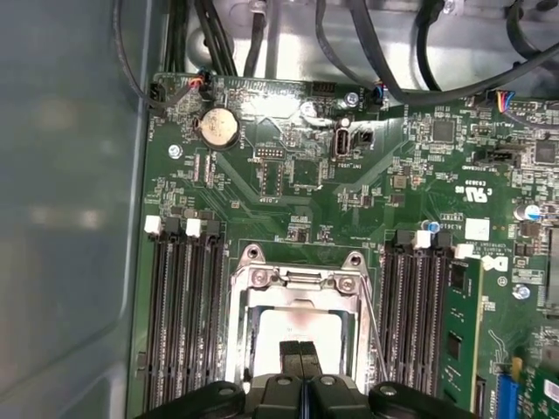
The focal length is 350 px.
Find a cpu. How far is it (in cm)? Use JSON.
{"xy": [297, 327], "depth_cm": 18.0}
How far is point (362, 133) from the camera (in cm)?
18.1
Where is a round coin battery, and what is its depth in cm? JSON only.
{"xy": [217, 129], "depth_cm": 18.3}
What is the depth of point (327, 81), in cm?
18.6
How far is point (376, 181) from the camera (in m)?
0.190
